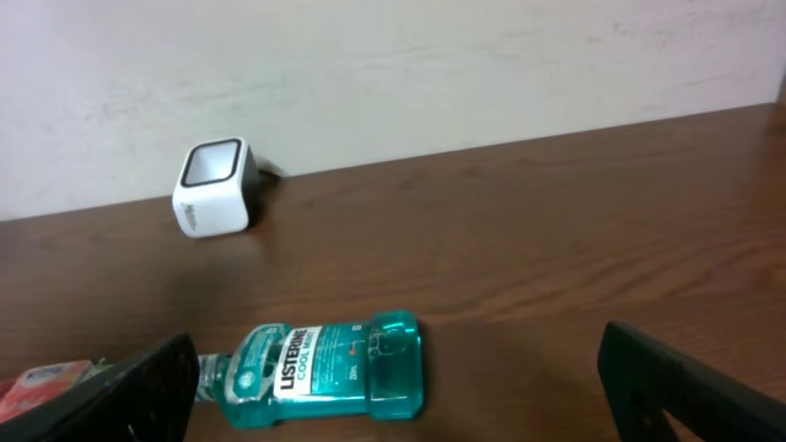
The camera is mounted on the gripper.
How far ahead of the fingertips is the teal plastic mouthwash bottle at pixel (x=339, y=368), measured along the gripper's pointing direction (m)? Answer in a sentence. The remaining forward travel before the fingers are even with the teal plastic mouthwash bottle at pixel (x=339, y=368) is 0.117 metres.
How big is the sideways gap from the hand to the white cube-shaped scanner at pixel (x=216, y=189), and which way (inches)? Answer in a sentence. Centering the tool tip on the white cube-shaped scanner at pixel (x=216, y=189) calls for a sideways translation of 8.1 inches left.
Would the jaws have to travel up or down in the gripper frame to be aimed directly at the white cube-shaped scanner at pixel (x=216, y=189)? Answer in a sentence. For pointing at the white cube-shaped scanner at pixel (x=216, y=189), the required vertical shift in the gripper's frame is down.
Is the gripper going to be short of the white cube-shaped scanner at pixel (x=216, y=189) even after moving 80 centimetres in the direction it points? no
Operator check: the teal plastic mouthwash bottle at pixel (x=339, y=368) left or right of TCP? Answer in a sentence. In the photo, the teal plastic mouthwash bottle at pixel (x=339, y=368) is found to the left of the gripper.
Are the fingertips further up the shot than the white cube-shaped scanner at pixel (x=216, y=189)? No.
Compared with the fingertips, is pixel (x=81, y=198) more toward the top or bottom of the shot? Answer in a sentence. Pixel (x=81, y=198) is closer to the top edge than the fingertips.
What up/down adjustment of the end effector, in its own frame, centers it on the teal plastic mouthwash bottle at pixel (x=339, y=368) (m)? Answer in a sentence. The up/down offset of the teal plastic mouthwash bottle at pixel (x=339, y=368) from the tool axis, in the end effector's frame, is 0.119 metres down.
